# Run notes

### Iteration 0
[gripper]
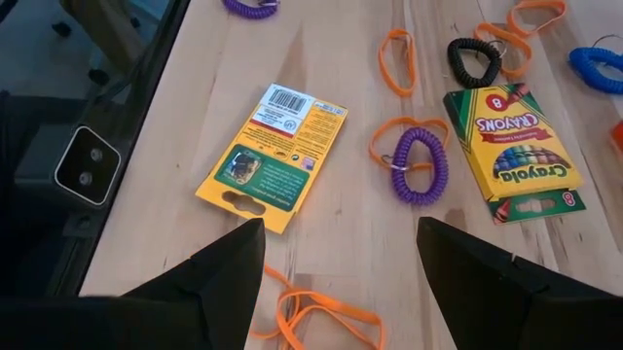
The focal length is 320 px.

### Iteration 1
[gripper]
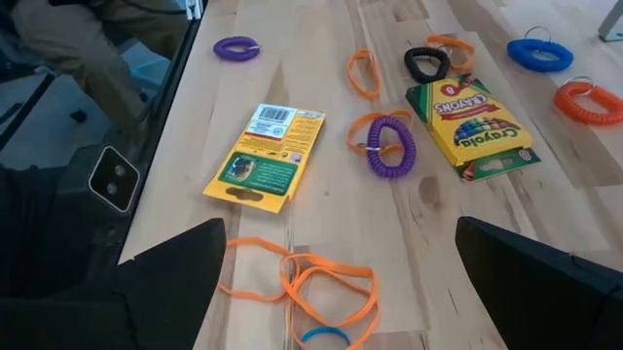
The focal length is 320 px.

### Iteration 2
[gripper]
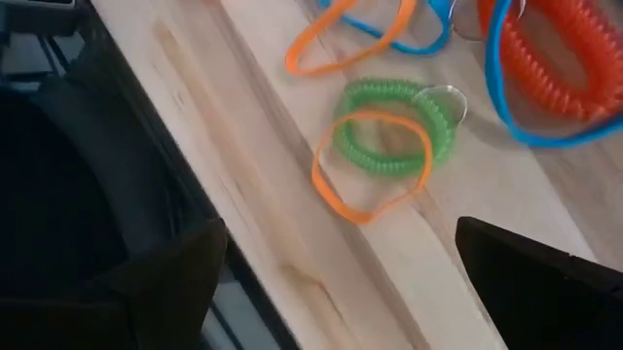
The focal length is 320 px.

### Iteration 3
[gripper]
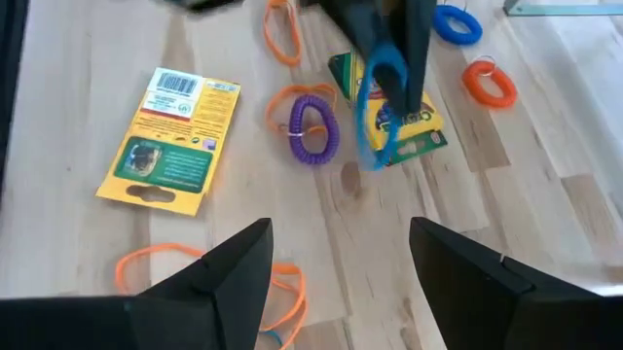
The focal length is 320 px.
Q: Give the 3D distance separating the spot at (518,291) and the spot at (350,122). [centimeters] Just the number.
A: 22.9
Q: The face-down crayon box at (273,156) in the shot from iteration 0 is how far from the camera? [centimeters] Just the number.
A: 23.7
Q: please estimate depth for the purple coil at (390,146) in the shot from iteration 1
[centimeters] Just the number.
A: 28.0
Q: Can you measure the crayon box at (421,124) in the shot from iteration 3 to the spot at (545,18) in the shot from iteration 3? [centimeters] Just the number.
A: 24.4
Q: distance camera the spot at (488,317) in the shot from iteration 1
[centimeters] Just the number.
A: 19.6
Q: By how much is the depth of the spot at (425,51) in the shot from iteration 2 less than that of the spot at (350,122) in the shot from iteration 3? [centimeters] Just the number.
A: 15.3
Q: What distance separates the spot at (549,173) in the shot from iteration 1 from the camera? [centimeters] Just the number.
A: 25.2
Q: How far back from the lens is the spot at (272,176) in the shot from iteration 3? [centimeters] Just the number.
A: 24.9
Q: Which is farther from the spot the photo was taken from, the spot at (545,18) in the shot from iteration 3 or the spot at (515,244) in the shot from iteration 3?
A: spot at (545,18) in the shot from iteration 3
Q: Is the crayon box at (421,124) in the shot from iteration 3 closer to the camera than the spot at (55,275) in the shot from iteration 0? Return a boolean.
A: False
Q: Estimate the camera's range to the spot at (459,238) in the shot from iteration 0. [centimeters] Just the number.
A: 8.6
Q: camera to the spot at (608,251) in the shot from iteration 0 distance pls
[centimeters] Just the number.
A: 21.4
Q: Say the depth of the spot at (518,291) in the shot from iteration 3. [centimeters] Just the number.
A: 5.9
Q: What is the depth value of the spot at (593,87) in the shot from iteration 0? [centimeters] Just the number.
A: 27.9
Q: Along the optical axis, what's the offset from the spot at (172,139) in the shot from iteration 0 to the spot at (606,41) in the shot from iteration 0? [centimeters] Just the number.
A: 4.9
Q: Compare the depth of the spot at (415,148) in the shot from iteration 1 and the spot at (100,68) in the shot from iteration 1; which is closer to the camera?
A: spot at (415,148) in the shot from iteration 1
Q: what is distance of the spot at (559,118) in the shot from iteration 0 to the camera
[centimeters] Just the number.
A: 26.4
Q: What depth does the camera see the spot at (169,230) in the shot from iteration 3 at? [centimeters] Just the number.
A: 22.3
